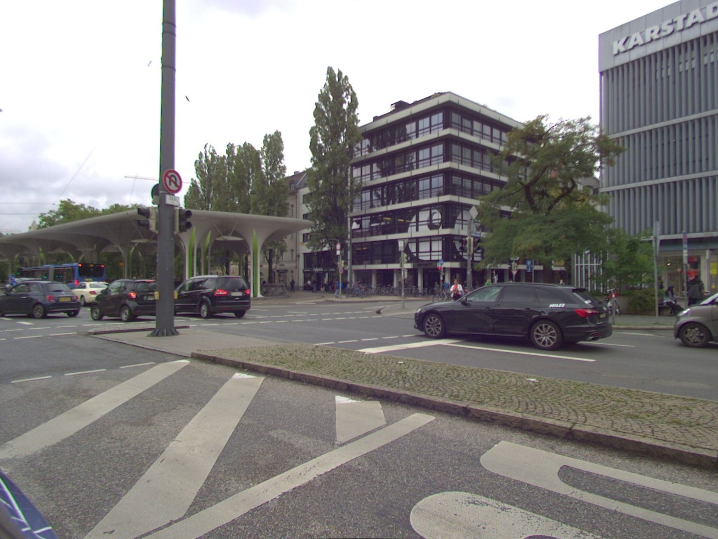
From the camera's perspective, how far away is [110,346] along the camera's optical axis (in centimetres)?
980

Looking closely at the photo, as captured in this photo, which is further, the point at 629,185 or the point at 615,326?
the point at 629,185

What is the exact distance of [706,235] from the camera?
97.6 ft

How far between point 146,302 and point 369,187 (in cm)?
4436

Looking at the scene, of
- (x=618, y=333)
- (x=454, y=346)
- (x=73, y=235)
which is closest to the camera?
(x=618, y=333)

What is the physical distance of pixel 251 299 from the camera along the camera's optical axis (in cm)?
1773

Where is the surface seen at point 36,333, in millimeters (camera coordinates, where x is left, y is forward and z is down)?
(9315, 12972, 1773)

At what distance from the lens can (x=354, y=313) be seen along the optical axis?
2347cm

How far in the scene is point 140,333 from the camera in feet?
39.4

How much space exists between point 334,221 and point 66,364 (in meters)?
48.9

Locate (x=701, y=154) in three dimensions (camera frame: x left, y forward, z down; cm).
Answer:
(-2359, 3068, -772)

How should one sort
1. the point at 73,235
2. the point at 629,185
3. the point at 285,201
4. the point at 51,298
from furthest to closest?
the point at 285,201 > the point at 73,235 > the point at 629,185 > the point at 51,298

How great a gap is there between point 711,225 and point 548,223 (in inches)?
729

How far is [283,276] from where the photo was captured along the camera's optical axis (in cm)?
7838

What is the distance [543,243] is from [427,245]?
33.7 metres

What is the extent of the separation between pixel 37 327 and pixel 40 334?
105 inches

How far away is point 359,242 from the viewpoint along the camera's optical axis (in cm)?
5983

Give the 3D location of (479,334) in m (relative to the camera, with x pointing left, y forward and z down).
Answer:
(-2.82, 10.47, 1.49)

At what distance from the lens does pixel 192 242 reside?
38.4 meters

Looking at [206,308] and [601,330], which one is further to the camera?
[206,308]

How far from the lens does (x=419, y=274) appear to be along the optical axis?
5346cm

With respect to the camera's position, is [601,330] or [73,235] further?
[73,235]

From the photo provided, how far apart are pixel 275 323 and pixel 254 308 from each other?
197 cm
